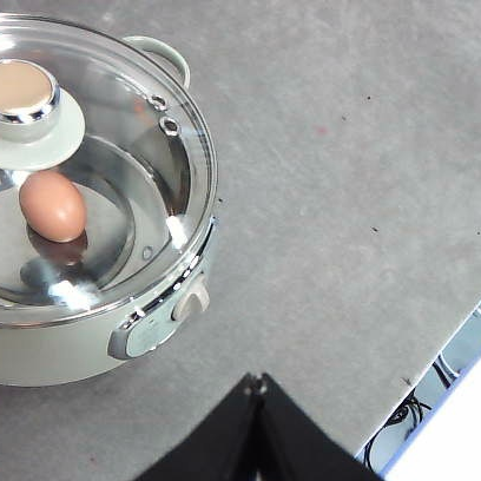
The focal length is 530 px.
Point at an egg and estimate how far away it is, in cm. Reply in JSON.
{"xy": [52, 203], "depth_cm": 39.4}
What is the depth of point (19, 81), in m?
0.298
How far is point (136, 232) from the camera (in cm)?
45.4
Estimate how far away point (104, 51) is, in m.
0.403
